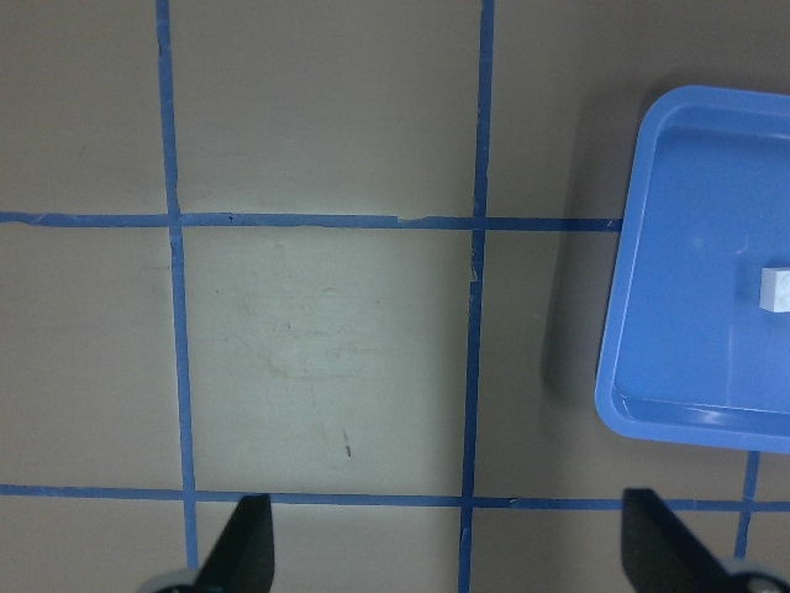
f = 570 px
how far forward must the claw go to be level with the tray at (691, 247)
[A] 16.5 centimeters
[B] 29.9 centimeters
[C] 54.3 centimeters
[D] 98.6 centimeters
B
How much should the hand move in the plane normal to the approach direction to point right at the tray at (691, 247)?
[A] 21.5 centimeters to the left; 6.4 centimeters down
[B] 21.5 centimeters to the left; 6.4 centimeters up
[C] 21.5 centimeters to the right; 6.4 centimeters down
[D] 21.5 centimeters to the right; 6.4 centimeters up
D
